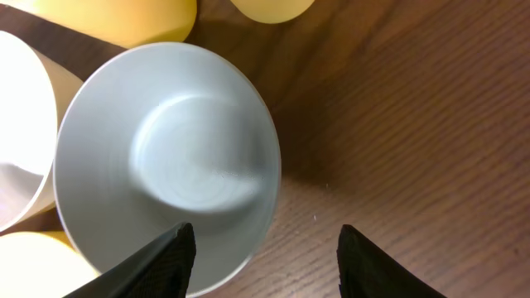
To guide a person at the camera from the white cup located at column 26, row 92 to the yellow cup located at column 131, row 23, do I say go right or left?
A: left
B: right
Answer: B
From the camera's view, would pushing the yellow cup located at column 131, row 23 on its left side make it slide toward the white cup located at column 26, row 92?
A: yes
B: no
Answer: B
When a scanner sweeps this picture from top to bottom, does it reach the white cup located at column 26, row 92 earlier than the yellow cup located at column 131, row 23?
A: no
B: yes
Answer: A
